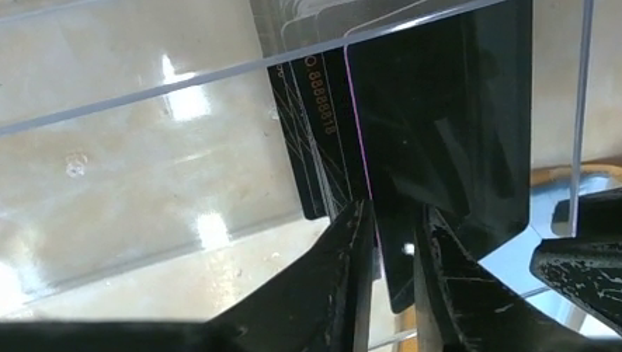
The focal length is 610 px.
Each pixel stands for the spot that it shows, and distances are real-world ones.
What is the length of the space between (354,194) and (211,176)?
0.187 ft

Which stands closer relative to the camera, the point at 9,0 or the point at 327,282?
the point at 327,282

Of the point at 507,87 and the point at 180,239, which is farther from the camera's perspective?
the point at 180,239

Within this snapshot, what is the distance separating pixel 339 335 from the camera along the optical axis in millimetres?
90

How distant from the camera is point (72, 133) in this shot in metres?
0.183

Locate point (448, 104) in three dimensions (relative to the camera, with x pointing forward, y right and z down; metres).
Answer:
(0.147, 0.034, -0.018)

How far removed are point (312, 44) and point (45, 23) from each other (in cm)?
7.3

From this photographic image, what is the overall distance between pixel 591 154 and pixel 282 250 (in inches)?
5.01

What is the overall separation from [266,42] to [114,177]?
6.4 centimetres

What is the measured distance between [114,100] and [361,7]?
76 mm

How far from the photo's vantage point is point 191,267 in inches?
8.65

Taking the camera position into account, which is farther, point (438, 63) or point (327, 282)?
point (438, 63)

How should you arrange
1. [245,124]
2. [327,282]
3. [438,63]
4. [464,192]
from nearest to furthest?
1. [327,282]
2. [438,63]
3. [464,192]
4. [245,124]

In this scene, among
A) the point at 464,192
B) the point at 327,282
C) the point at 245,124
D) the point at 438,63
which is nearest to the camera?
the point at 327,282

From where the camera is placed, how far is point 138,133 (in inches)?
7.35

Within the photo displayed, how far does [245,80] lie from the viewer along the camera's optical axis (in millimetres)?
184

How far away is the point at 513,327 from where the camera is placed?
2.99 inches

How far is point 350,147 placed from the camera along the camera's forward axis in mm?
155

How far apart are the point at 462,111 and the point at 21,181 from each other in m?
0.129

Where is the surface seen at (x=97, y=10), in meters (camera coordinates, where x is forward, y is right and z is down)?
(0.164, -0.055, -0.043)

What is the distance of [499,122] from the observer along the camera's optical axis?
0.154 metres

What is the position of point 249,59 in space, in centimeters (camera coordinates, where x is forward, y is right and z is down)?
(18.0, -1.8, -3.4)

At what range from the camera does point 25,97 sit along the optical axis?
17.4 cm
